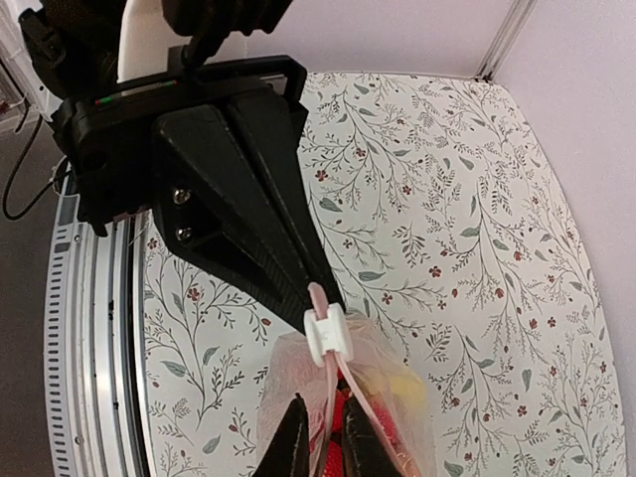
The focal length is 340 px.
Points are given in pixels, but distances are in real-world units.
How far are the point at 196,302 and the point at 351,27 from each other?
1.762 feet

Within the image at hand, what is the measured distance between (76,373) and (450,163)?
24.67 inches

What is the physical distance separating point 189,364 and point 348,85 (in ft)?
1.678

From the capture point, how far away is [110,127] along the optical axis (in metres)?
0.084

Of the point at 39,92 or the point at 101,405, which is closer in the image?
the point at 39,92

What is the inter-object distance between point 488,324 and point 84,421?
1.773ft

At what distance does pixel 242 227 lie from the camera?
0.306ft

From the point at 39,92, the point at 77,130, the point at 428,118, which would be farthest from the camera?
the point at 428,118

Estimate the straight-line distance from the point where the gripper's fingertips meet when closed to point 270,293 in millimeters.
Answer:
41

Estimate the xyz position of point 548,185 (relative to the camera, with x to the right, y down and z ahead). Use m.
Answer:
(0.423, -0.094, 0.525)

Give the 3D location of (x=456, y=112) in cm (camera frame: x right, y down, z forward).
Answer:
(25.6, -23.0, 57.0)

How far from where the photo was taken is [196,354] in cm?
36.3

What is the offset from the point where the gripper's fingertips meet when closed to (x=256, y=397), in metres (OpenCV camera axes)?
(-0.072, 0.131, 0.256)

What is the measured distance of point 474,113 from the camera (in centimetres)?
57.7

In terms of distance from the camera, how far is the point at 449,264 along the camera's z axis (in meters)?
0.440

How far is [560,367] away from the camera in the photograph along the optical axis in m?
0.389

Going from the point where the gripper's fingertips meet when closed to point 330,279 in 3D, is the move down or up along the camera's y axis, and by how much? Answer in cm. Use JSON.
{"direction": "up", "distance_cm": 4.0}

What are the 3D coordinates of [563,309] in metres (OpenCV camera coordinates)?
(0.383, 0.115, 0.427)

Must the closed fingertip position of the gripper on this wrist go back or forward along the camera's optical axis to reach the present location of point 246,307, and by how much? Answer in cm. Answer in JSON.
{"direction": "forward", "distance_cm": 29.9}

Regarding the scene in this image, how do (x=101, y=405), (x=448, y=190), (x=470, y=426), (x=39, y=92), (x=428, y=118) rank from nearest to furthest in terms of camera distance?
(x=39, y=92), (x=101, y=405), (x=470, y=426), (x=448, y=190), (x=428, y=118)

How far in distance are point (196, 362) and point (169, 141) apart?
0.337 m

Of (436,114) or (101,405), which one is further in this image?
(436,114)

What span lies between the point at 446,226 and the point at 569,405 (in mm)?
343

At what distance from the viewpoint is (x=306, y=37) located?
0.551m

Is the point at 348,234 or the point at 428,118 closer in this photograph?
the point at 348,234

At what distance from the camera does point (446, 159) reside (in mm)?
518

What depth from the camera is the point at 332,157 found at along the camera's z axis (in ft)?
1.624
